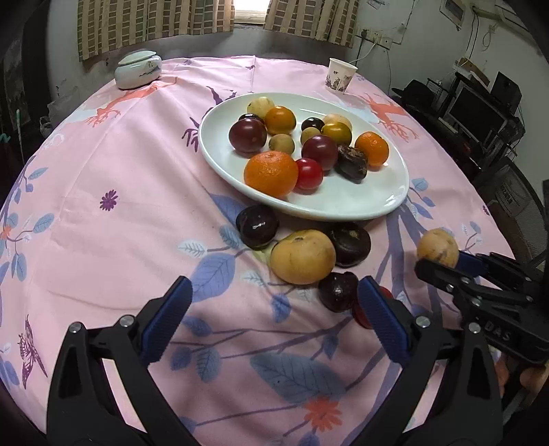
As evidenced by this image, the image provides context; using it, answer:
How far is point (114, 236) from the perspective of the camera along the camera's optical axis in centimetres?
15.1

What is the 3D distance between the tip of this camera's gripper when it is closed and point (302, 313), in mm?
40

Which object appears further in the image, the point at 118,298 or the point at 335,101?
the point at 335,101

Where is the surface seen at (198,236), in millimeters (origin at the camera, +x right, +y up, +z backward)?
(-63, -16, -168)

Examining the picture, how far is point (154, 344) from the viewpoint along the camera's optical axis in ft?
0.20

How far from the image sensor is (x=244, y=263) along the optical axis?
15.9 centimetres

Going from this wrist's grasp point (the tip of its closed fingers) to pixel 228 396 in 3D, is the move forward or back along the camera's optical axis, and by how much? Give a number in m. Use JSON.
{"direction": "back", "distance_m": 0.035}

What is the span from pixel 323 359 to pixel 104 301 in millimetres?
171

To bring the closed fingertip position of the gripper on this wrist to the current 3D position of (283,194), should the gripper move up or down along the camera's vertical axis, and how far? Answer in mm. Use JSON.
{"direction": "up", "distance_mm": 54}

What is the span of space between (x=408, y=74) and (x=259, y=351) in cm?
164.0

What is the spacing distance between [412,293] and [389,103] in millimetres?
511

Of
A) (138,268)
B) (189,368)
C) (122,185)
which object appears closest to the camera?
(189,368)

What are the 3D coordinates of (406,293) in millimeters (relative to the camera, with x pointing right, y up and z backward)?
(123, -70, -159)

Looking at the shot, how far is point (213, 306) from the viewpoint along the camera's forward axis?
0.443ft

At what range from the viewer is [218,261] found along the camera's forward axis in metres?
0.16

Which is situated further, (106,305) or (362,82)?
(362,82)

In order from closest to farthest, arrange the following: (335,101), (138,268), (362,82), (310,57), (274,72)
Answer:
1. (138,268)
2. (335,101)
3. (274,72)
4. (362,82)
5. (310,57)

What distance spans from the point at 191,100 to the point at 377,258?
384 millimetres

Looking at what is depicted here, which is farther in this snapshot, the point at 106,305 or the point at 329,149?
the point at 329,149

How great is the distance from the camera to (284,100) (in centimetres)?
30.0

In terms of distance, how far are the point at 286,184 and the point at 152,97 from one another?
36.9cm

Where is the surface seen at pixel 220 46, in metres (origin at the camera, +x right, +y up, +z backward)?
(-0.285, 0.913, -0.818)

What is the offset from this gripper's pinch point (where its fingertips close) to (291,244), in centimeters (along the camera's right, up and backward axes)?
(1.2, 1.7, -0.8)

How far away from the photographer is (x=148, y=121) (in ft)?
0.88

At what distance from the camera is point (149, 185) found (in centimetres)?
19.3

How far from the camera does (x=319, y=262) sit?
0.439ft

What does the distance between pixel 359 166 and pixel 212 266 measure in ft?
0.58
